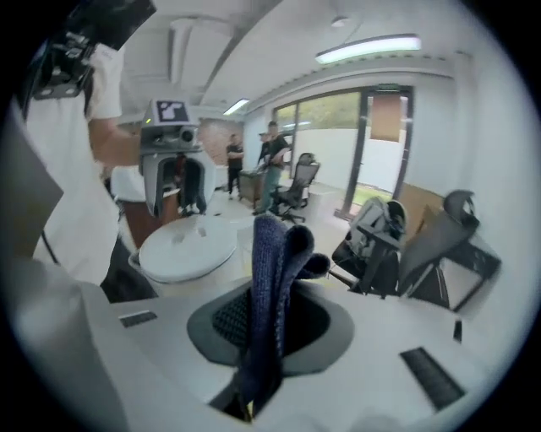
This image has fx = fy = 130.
Input: Which sits closer to the camera, the point at (355, 117) or the point at (358, 258), in this frame?
Output: the point at (358, 258)
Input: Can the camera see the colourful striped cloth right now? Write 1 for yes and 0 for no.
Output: 0
Input: How far is the point at (342, 173) from where the picture was taken? In m, please. Round it.
Output: 2.3m
Input: Quick one: the point at (238, 218) nearer the lens than the folded cloth at (274, 253)? Write 1 for yes and 0 for no.
Output: 0
